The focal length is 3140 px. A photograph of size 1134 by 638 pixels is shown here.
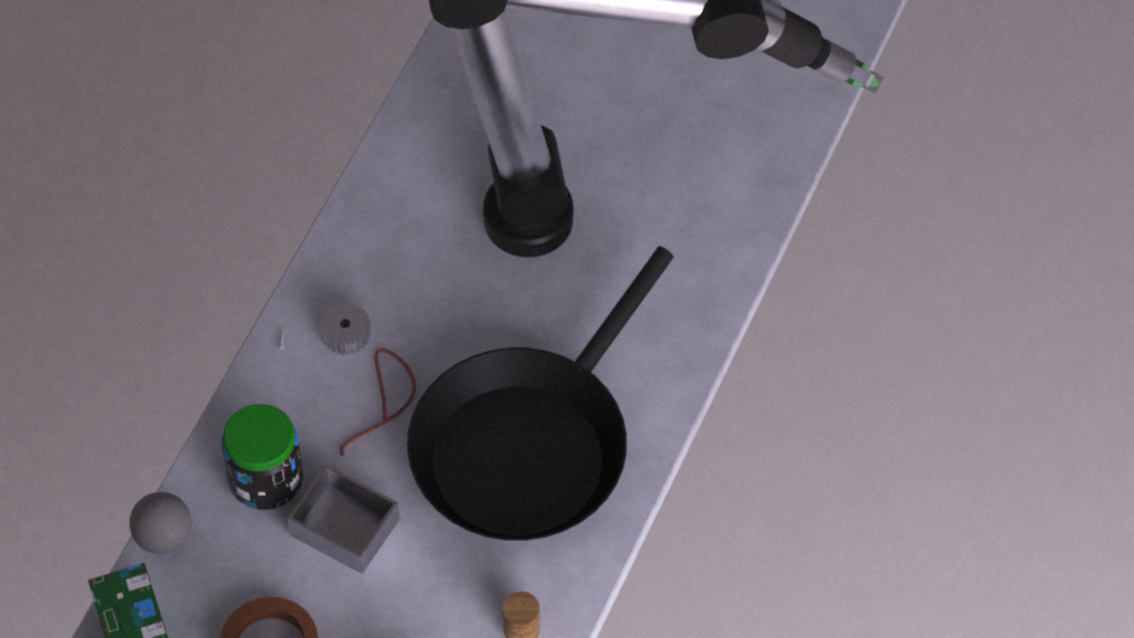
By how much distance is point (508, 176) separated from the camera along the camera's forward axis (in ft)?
11.436

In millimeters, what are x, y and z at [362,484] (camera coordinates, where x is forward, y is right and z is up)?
(3393, -221, -179)

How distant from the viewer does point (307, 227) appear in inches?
170.43

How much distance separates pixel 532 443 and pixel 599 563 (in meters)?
0.162

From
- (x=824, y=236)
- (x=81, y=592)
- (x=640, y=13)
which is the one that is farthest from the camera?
(x=824, y=236)

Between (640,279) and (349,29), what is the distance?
1.141m

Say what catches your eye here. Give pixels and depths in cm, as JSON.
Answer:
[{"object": "pan", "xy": [525, 433], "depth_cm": 346.8}, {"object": "jar", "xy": [262, 456], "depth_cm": 333.9}]

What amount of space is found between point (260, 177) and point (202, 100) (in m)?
0.157

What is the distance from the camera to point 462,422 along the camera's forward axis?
3.475 m

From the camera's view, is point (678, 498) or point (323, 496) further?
point (678, 498)

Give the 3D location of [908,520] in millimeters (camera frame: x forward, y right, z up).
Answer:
(4101, 447, -264)

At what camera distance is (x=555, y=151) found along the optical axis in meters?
3.525

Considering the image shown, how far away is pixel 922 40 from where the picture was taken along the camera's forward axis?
449.7 centimetres

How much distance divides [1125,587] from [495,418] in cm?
101.5

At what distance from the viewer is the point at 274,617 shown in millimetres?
3352

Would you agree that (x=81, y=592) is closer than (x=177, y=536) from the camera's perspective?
No

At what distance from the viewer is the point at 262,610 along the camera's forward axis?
3.337 meters

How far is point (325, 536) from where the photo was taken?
3.360 m
